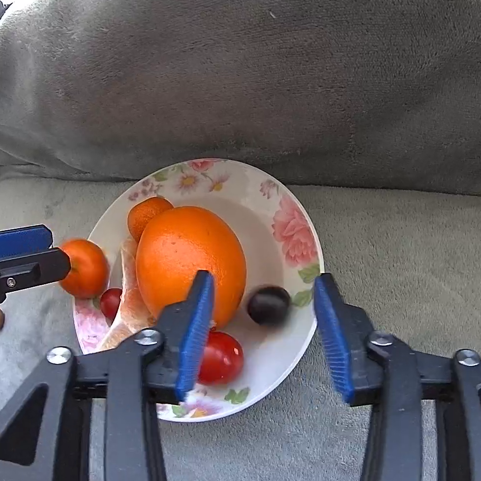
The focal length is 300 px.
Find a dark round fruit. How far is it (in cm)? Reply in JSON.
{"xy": [269, 305], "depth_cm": 15.7}
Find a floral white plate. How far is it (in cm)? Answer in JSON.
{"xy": [284, 365], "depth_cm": 13.9}
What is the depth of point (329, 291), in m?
0.103
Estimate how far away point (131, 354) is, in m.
0.066
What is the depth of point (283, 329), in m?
0.157
